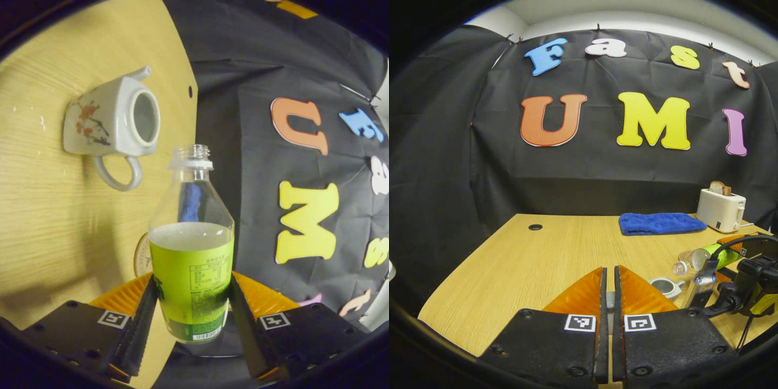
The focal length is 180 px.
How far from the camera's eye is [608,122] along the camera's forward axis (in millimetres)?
683

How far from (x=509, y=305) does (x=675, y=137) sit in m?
0.857

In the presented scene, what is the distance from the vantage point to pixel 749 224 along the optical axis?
1.677ft

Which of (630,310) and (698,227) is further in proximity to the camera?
(698,227)

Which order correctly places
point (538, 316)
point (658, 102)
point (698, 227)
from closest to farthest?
point (538, 316) → point (698, 227) → point (658, 102)

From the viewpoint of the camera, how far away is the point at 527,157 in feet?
2.365

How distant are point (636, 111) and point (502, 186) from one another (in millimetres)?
719

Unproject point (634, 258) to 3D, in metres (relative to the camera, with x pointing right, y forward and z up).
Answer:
(0.130, 0.411, -0.192)

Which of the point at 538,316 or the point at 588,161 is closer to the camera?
the point at 538,316

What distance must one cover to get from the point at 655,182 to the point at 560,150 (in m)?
0.431

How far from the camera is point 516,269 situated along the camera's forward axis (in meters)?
0.359

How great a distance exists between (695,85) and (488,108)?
1066 millimetres

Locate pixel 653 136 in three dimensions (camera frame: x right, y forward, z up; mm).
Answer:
(293, 663, 286)

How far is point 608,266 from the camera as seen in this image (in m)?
0.383

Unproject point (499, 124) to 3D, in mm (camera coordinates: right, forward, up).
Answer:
(-413, 693, 377)

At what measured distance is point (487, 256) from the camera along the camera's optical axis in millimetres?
397

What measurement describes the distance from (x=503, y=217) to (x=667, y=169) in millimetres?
801

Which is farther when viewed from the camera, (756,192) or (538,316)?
(756,192)

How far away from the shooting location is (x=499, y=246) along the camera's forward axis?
1.507 feet

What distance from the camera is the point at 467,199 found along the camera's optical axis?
69.6 cm

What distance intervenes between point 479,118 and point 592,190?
27.66 inches

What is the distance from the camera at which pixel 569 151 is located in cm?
70.8

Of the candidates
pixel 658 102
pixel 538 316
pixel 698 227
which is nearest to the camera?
pixel 538 316
